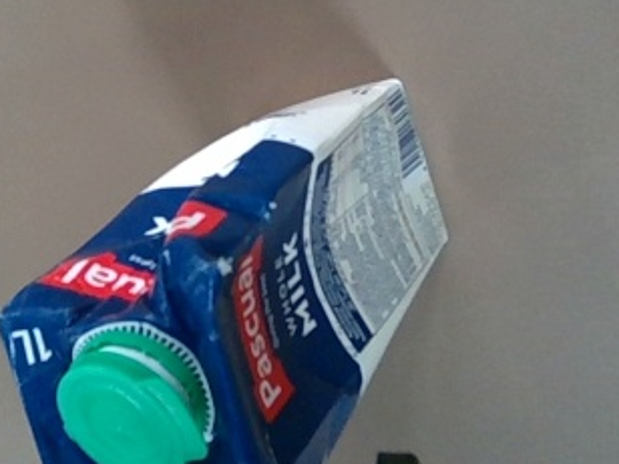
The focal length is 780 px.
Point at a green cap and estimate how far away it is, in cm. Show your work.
Pixel: (135, 406)
Opposite edges: (66, 372), (213, 433)
Apparent size = √((213 - 66)² + (433 - 372)²) = 159 px
True size ≈ 3.1 cm
Distance = focal length × true size / apparent size = 780 × 3.1 / 159 = 15.2 cm
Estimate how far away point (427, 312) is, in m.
0.33
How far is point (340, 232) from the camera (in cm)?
23.7
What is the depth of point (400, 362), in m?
0.34
